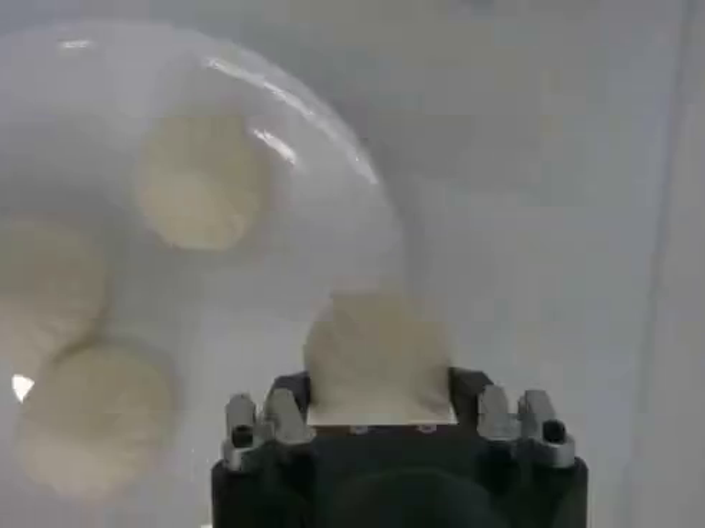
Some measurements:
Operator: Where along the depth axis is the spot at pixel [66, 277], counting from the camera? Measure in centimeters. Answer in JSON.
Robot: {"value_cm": 26.3}
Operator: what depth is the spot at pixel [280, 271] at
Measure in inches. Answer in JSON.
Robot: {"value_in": 11.4}
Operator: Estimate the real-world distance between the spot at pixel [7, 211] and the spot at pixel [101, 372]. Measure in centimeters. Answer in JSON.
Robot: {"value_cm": 9.9}
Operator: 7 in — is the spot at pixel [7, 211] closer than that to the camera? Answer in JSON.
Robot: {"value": false}
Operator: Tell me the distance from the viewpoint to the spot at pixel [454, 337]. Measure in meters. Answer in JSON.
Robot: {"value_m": 0.318}
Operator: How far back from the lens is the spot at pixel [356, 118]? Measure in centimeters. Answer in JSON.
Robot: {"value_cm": 30.4}
